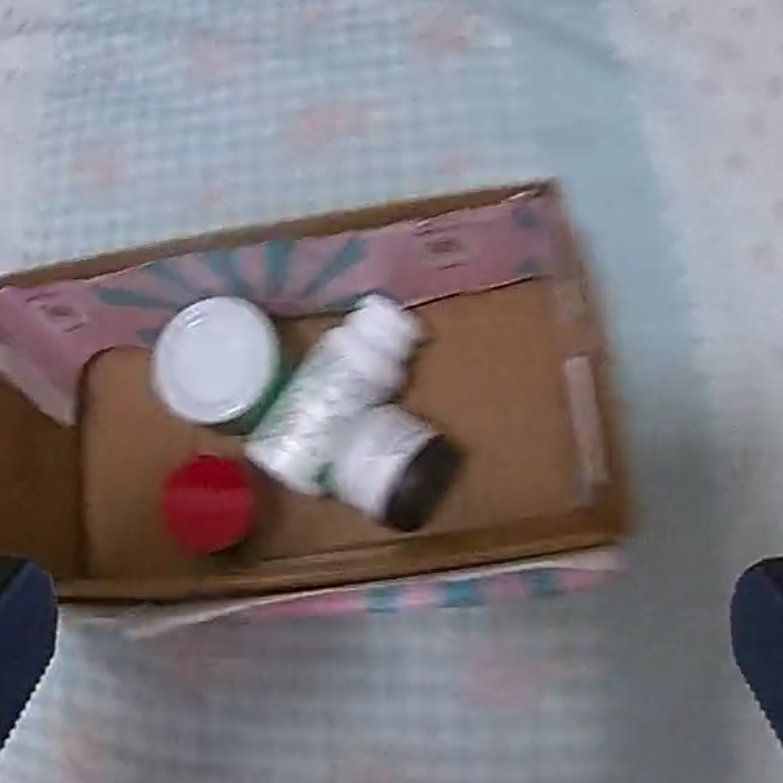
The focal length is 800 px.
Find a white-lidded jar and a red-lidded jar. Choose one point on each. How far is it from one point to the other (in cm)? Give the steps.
White-lidded jar: at (214, 360), depth ≈ 41.8 cm
Red-lidded jar: at (208, 503), depth ≈ 39.9 cm
Offset across the image ≈ 7.3 cm
Depth offset = 41.8 - 39.9 = 1.9 cm
Total distance = sqrt(offset across the image^2 + depth offset^2) = sqrt(7.3^2 + 1.9^2) = 7.5 cm
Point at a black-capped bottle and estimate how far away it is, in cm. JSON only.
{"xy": [399, 462], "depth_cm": 37.9}
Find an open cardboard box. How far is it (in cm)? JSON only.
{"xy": [22, 479], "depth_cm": 40.5}
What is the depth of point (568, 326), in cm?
39.8
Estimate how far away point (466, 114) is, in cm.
50.6
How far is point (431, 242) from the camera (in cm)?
39.9
